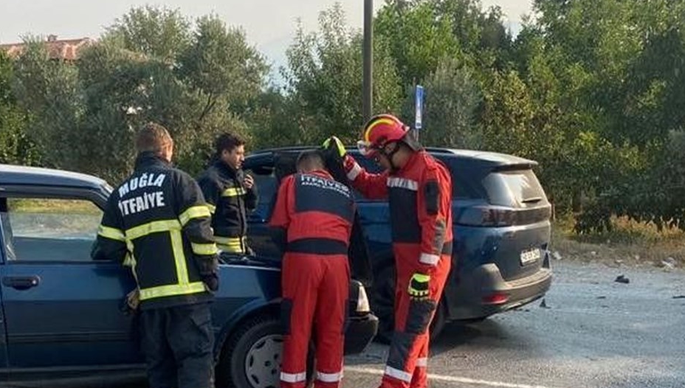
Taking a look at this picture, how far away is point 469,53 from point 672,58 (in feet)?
52.3

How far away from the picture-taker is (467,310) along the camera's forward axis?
7.12 meters

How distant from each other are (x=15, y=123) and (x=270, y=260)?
34.5m

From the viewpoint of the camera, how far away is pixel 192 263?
4934 mm

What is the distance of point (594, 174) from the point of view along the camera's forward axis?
20.6 metres

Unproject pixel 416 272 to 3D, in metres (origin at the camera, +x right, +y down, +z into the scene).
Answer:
(0.43, 0.46, 5.41)

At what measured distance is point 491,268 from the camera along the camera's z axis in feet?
23.3

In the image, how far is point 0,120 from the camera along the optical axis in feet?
125

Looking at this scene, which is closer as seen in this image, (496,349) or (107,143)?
(496,349)

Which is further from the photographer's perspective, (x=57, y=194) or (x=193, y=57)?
(x=193, y=57)

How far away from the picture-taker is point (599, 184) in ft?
67.0

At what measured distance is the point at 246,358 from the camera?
18.2 feet

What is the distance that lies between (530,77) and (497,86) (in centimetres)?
234

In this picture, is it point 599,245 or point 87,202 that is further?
point 599,245

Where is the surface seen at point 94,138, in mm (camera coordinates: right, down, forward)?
(-6909, -1551, 25535)

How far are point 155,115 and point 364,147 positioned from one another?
20.4m

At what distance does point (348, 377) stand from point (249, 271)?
4.34 ft

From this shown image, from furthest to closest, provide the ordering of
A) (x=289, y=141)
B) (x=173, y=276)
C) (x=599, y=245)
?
(x=289, y=141) > (x=599, y=245) > (x=173, y=276)

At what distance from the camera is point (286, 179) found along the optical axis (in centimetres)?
565

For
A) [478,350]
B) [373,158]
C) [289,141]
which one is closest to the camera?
[373,158]

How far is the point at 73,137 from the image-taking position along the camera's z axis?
1012 inches

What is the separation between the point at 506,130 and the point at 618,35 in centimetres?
433

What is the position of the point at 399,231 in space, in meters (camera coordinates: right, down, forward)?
(0.35, 0.23, 5.67)
